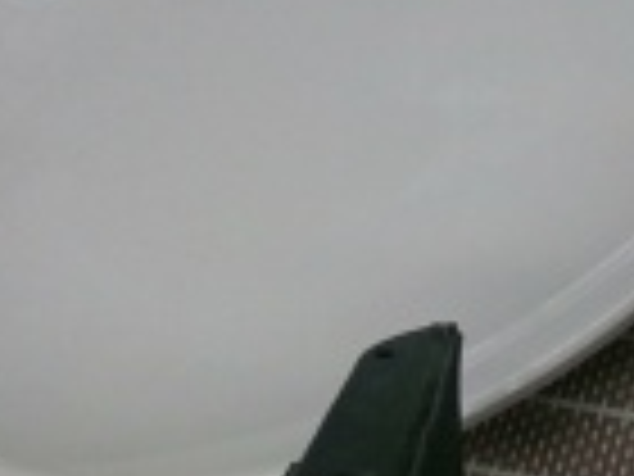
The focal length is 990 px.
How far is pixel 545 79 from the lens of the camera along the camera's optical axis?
0.178m

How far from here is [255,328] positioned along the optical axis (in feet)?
0.564

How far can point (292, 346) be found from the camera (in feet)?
0.542

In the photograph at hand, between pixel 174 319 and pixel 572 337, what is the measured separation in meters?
0.080

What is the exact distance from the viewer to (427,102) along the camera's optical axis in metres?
0.188

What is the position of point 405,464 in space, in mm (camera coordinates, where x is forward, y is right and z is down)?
(60, 5, 14)

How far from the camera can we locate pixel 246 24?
0.227m

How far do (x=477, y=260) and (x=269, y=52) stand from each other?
0.263ft

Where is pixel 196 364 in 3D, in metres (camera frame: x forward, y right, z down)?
(0.171, -0.019, 0.021)

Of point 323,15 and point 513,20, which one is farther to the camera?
point 323,15

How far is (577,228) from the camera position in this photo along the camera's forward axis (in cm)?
15.2

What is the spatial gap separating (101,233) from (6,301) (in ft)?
0.069

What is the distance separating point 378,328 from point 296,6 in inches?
3.56

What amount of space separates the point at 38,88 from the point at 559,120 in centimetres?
12.5

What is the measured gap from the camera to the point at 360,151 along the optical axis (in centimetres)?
18.8

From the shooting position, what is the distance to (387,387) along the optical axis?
0.070 m

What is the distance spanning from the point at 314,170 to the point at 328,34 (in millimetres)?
37

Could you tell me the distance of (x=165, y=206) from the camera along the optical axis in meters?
0.204

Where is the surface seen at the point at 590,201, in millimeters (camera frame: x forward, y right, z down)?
(155, 44, -6)

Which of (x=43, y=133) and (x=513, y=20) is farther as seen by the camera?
(x=43, y=133)
